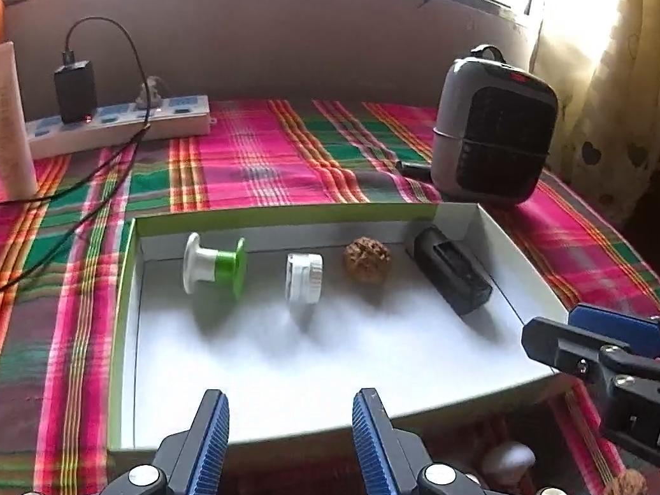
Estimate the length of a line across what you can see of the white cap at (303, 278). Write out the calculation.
True size ≈ 2.9 cm
Edge pixels: (303, 306), (304, 253)
Size in the image = √((304 - 303)² + (306 - 253)²) = 53 px
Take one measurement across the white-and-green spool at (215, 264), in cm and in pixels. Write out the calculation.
True size ≈ 3.3 cm
Edge pixels: (183, 262), (245, 266)
Size in the image = √((245 - 183)² + (266 - 262)²) = 62 px
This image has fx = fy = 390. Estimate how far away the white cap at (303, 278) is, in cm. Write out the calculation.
Depth = focal length · true size / size in the image = 390 · 2.9 / 53 = 21.3 cm
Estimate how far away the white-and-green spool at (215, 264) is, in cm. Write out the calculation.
Depth = focal length · true size / size in the image = 390 · 3.3 / 62 = 20.8 cm
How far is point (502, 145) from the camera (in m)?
0.29
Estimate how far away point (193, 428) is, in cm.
9.5
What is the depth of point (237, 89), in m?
0.54
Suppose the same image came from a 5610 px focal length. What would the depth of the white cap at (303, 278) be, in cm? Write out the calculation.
Depth = focal length · true size / size in the image = 5610 · 2.9 / 53 = 307.0 cm
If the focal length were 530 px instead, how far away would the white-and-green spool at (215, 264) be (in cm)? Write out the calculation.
Depth = focal length · true size / size in the image = 530 · 3.3 / 62 = 28.2 cm
